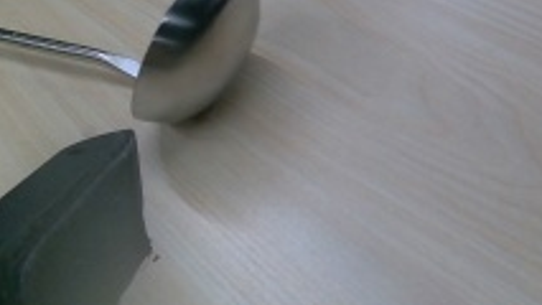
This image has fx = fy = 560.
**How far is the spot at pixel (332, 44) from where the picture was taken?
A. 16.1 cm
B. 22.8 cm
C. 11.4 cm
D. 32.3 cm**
B.

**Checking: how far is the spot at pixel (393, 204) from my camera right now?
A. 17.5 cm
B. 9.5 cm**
A.

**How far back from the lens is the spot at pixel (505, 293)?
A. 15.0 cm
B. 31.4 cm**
A.

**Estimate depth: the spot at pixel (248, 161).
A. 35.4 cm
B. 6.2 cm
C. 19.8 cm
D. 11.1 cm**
C.

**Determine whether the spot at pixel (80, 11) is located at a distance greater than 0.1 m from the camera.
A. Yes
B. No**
A.

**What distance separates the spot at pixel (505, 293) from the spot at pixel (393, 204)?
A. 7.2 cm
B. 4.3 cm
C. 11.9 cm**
B.

